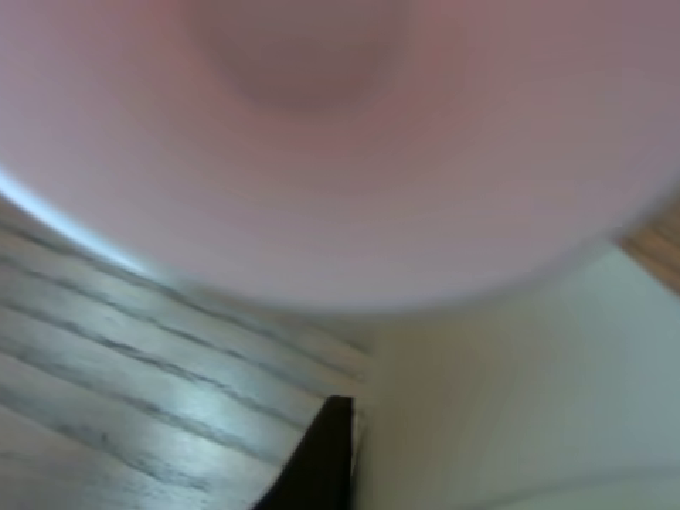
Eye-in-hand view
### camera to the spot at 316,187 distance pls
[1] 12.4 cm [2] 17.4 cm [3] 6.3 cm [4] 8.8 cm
1

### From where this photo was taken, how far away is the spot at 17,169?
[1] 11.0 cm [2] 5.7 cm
1

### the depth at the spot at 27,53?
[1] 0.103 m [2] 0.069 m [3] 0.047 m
1

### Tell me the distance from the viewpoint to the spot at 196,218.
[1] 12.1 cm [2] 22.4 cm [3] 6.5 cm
1

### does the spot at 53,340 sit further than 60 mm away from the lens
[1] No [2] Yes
2

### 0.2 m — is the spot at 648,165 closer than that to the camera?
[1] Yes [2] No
1

